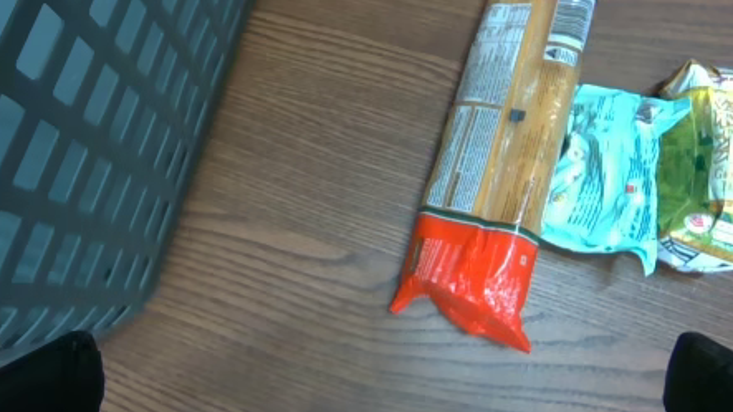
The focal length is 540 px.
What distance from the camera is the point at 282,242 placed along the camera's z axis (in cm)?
37.9

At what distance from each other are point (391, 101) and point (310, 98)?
0.061 metres

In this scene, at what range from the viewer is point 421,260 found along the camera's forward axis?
13.42 inches

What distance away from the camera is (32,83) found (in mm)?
187

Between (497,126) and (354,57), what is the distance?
0.128 metres

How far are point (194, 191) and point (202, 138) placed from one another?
0.129 feet

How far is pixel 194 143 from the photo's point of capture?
0.366 metres

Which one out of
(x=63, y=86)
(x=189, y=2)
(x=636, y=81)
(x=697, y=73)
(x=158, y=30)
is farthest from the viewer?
(x=636, y=81)

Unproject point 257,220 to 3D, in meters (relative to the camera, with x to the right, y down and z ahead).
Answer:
(-0.077, 0.010, 0.384)

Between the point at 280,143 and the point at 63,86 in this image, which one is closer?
the point at 63,86

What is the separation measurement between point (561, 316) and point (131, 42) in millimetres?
299

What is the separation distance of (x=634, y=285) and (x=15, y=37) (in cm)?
35.9

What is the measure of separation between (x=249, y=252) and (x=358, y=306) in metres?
0.085

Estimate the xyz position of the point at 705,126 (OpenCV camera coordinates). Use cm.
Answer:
(21.1, -4.9, 32.7)

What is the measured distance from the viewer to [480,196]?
13.38 inches

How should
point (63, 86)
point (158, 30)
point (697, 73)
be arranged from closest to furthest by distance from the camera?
point (63, 86), point (158, 30), point (697, 73)

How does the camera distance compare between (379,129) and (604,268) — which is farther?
(379,129)

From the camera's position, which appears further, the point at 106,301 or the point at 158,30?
the point at 106,301

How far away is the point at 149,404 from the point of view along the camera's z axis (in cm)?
36.2

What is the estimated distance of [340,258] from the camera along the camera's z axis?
1.223ft

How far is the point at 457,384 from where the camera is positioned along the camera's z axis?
348 millimetres

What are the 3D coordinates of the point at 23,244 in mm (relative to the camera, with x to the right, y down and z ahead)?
(-134, 15, 213)

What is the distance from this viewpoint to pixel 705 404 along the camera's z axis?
7.8 cm
